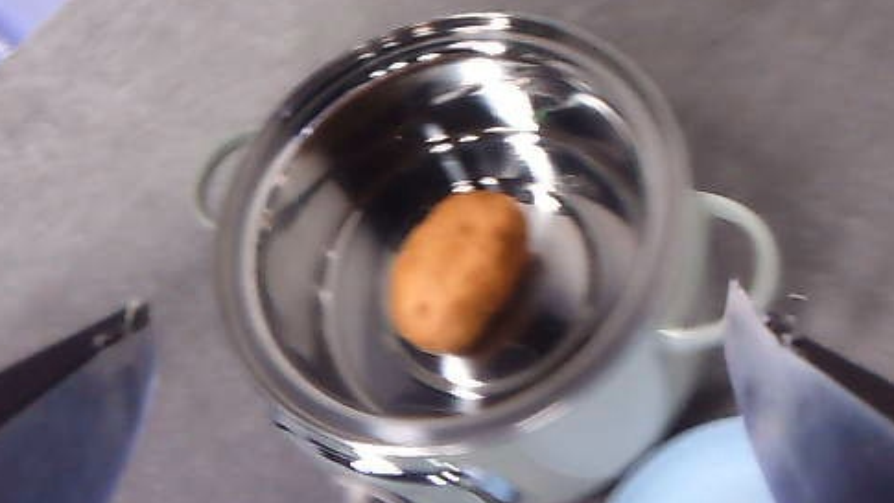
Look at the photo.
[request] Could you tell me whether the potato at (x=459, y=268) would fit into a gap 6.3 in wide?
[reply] Yes
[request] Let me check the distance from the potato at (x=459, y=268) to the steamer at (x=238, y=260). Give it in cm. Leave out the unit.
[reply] 11.2
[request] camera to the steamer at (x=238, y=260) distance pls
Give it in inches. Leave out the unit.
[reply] 16.5
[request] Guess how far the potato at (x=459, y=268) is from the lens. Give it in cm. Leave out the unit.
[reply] 41.8
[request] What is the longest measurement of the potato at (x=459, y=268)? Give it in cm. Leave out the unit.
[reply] 9.2
